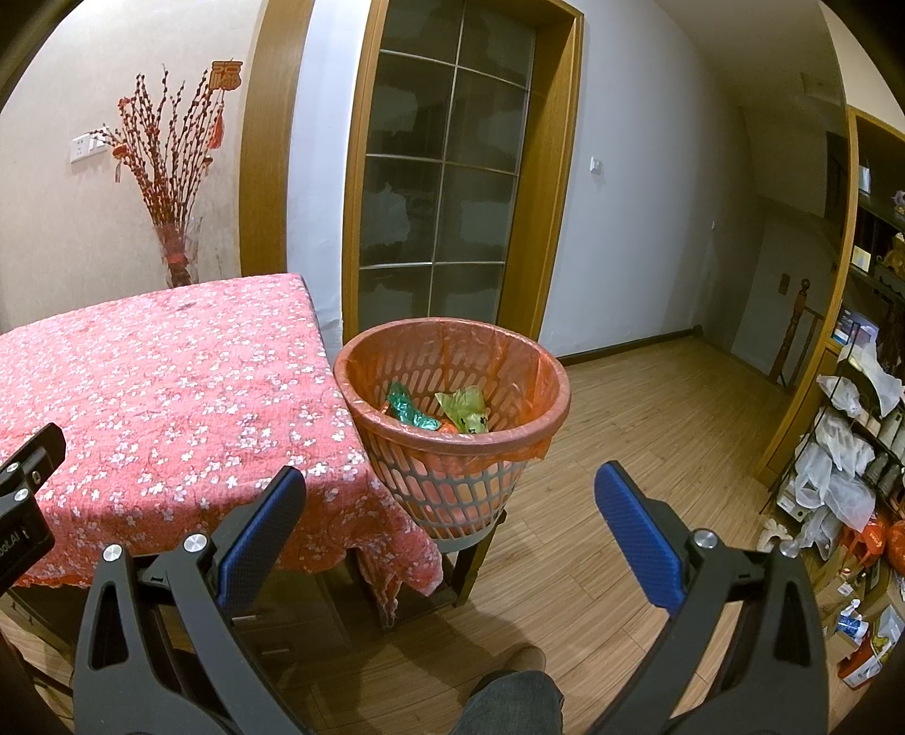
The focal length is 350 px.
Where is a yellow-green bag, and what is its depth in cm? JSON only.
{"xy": [466, 409], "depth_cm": 52.5}
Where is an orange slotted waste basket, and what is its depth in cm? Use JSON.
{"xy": [452, 480], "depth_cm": 33.3}
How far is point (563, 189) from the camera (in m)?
1.637
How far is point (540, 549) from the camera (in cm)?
102.8
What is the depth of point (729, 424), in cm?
188.3
